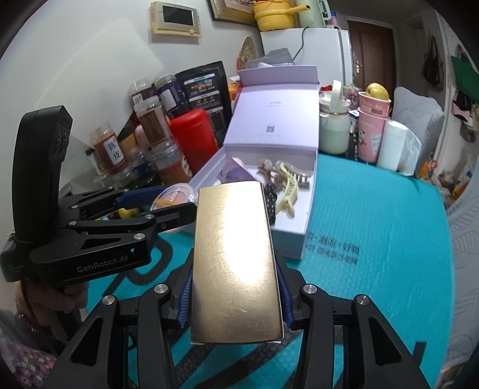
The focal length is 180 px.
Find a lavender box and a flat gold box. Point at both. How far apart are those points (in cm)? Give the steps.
Lavender box: at (295, 239), depth: about 22.6 cm
Flat gold box: at (236, 254), depth: about 9.8 cm
Gap in the image plane: about 7.8 cm
Depth gap = 22.6 - 9.8 = 12.8 cm
Distance = sqrt(gap in the image plane^2 + depth gap^2) = sqrt(7.8^2 + 12.8^2) = 15.0 cm
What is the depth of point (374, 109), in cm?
28.7
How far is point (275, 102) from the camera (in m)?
0.415
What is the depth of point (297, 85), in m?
0.406
